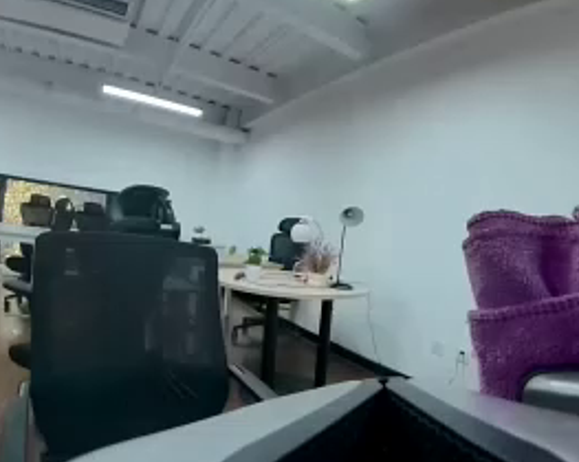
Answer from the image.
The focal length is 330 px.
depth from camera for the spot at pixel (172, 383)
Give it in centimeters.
83.2 cm
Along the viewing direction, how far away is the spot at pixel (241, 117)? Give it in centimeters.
534.8 cm
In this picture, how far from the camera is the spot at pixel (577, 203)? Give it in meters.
1.298 m
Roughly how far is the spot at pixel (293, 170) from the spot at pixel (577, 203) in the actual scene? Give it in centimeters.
293.5 cm
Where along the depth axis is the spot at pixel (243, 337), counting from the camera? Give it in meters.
3.192 m
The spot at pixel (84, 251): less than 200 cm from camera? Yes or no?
Yes
